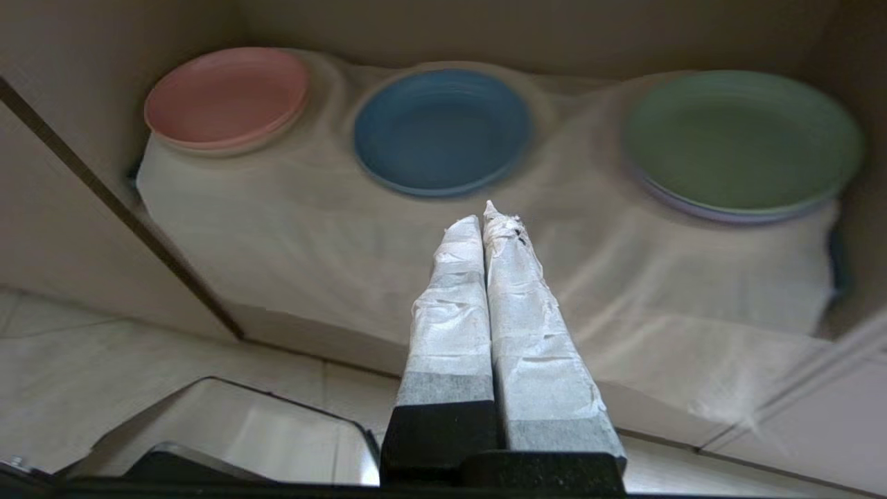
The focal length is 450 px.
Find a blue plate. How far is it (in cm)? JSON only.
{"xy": [442, 130], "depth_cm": 52.3}
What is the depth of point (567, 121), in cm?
49.4
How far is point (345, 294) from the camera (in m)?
0.562
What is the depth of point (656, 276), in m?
0.416
